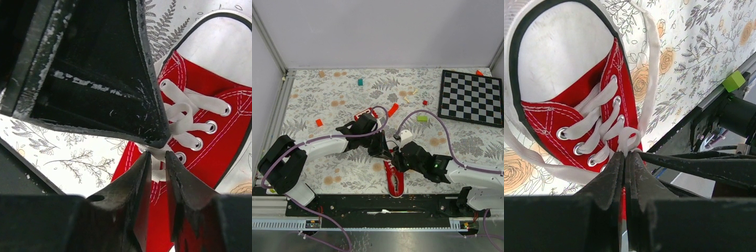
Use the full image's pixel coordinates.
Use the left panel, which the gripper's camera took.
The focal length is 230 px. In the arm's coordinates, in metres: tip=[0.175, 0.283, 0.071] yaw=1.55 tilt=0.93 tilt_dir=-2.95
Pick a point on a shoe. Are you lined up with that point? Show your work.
Shoe: at (218, 126)
Spot straight below the gripper: (161, 155)
Offset right in the image ≈ 0.038 m
Offset up in the image ≈ 0.020 m
Image right, in the arm's axes = (cos(yaw), sin(yaw)) = (cos(1.55), sin(1.55)) = (0.021, 1.000)
Image up, in the arm's axes = (-sin(yaw), cos(yaw)) = (-1.000, 0.021)
Move = offset right * image right + offset up * image up = 0.038 * (0.021, 1.000) + 0.020 * (-1.000, 0.021) = (-0.019, 0.038) m
New position = tip + move = (0.175, 0.283) + (-0.019, 0.038) = (0.156, 0.321) m
Distance to move = sqrt((-0.019)^2 + 0.038^2) = 0.042 m
Lined up (within 0.02 m)? 0.042 >= 0.02, so no
